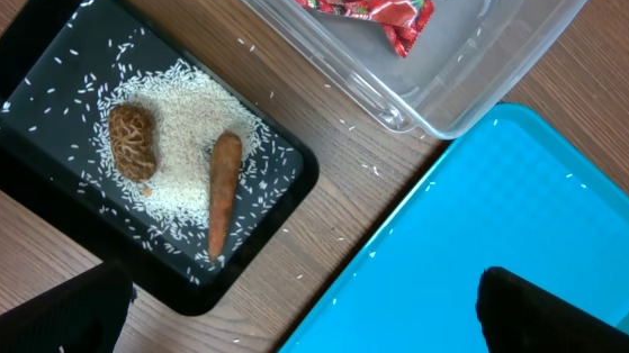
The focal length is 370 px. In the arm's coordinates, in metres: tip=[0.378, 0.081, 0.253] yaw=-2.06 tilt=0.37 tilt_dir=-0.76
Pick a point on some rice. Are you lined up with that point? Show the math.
Rice: pixel (195, 110)
Going straight down, the gripper lands at: (276, 160)
Error right in the picture: about -0.073 m
Error up in the picture: about 0.046 m
Picture right, in the arm's axes = (cos(yaw), sin(yaw)) = (cos(-2.06), sin(-2.06)) = (-0.470, -0.883)
Picture up, in the arm's axes = (-sin(yaw), cos(yaw)) = (0.883, -0.470)
Move = error right * picture right + error up * picture up = -0.073 * (-0.470, -0.883) + 0.046 * (0.883, -0.470) = (0.075, 0.043) m
Target = tip + move = (0.378, 0.081) + (0.075, 0.043) = (0.453, 0.124) m
Distance to move = sqrt(0.075^2 + 0.043^2) = 0.086 m
Lined up (within 0.02 m)? 0.086 >= 0.02, so no
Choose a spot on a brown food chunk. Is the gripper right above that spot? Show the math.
Brown food chunk: pixel (129, 118)
Going straight down, the gripper lands at: (276, 160)
Error right in the picture: about -0.124 m
Error up in the picture: about 0.039 m
Picture right, in the arm's axes = (cos(yaw), sin(yaw)) = (cos(-2.06), sin(-2.06)) = (-0.470, -0.883)
Picture up, in the arm's axes = (-sin(yaw), cos(yaw)) = (0.883, -0.470)
Move = error right * picture right + error up * picture up = -0.124 * (-0.470, -0.883) + 0.039 * (0.883, -0.470) = (0.093, 0.091) m
Target = tip + move = (0.378, 0.081) + (0.093, 0.091) = (0.471, 0.172) m
Distance to move = sqrt(0.093^2 + 0.091^2) = 0.130 m
Lined up (within 0.02 m)? 0.130 >= 0.02, so no
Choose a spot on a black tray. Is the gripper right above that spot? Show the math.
Black tray: pixel (17, 160)
Going straight down, the gripper lands at: (276, 160)
Error right in the picture: about -0.234 m
Error up in the picture: about 0.001 m
Picture right, in the arm's axes = (cos(yaw), sin(yaw)) = (cos(-2.06), sin(-2.06)) = (-0.470, -0.883)
Picture up, in the arm's axes = (-sin(yaw), cos(yaw)) = (0.883, -0.470)
Move = error right * picture right + error up * picture up = -0.234 * (-0.470, -0.883) + 0.001 * (0.883, -0.470) = (0.111, 0.206) m
Target = tip + move = (0.378, 0.081) + (0.111, 0.206) = (0.489, 0.287) m
Distance to move = sqrt(0.111^2 + 0.206^2) = 0.234 m
Lined up (within 0.02 m)? 0.234 >= 0.02, so no
